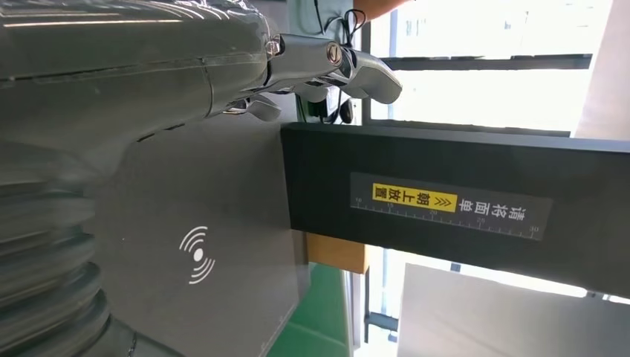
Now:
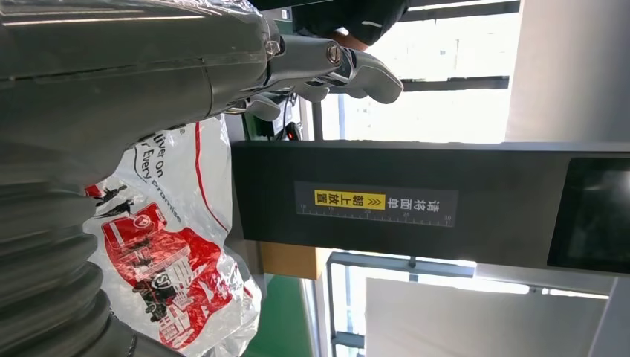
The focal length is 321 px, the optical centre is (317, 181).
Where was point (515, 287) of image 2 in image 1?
[570, 289]
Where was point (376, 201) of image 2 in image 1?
[445, 201]
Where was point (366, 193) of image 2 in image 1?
[434, 192]
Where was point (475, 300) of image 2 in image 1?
[522, 298]
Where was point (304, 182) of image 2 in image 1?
[362, 174]
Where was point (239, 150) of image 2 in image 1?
[291, 133]
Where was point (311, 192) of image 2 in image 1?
[369, 185]
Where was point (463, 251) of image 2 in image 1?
[548, 268]
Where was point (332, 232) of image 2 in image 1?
[390, 232]
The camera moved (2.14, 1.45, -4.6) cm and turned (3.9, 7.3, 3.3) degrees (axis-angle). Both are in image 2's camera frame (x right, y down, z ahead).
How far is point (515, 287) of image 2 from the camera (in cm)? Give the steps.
Match in image 1: (570, 289)
Lens distortion: small
Corrected for the turn = (570, 289) rotated by (-3.9, -7.3, -3.3) degrees = (520, 290)
Parallax in x = 520 - 515 = 5 px, too small to triangulate
Estimated depth ~ 287.9 cm
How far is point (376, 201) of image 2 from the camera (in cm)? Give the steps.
Match in image 1: (445, 201)
Lens distortion: small
Corrected for the turn = (445, 201) rotated by (-3.9, -7.3, -3.3) degrees = (402, 216)
Parallax in x = 402 - 376 = 26 px
Pixels from centre = 402 - 317 = 85 px
Depth = (focal length * move right - pixels from centre * move ahead) / parallax = (321 * 2.14 - 85 * (-4.6)) / 26 = (686.94 - (-391)) / 26 = 1077.94 / 26 = 41.5 cm
